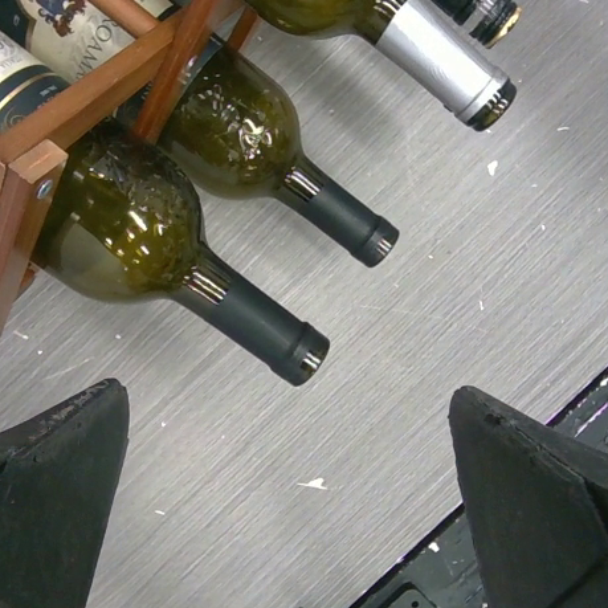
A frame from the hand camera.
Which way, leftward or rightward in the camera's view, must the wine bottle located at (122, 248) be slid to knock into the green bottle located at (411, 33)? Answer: rightward
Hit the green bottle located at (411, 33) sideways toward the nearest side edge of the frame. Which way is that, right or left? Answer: right
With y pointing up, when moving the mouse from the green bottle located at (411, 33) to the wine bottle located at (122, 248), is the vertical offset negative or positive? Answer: negative
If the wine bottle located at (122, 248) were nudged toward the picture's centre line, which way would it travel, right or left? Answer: right
